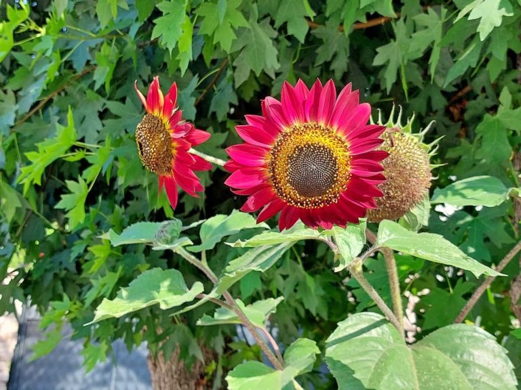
Operator: Work out which of the surface at (x=271, y=166) and the tree branch @ (x=359, y=24) is closer to the camera.
Robot: surface at (x=271, y=166)
Operator: How far off is the yellow pollen ring @ (x=309, y=165) from whoever took this picture? Answer in cm.
Robot: 63.3
Operator: Which is at a greater distance from the camera, the hairy stem @ (x=233, y=307) or the green leaf @ (x=428, y=248)?
Robot: hairy stem
Operator: Where along the depth axis is the surface at (x=376, y=160), counting from the camera? Answer in cm.
Robot: 60.9
Operator: Give me the range from the camera to the surface at (x=304, y=175). Answer in cm.
Robot: 62.5
Operator: What is the distance between the camera and the surface at (x=48, y=220)? Answer in cm.
Robot: 149.2
